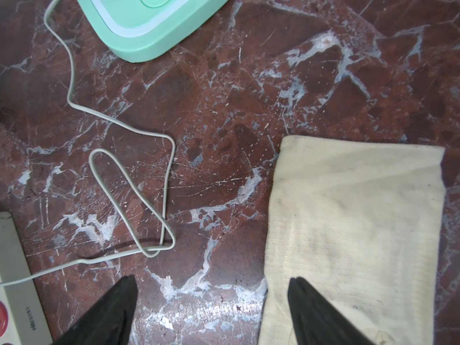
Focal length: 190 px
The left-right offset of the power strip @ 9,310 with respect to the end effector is 219 mm left.
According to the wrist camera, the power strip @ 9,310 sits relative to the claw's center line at 129 mm down.
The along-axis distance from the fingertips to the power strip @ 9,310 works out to 61 mm.
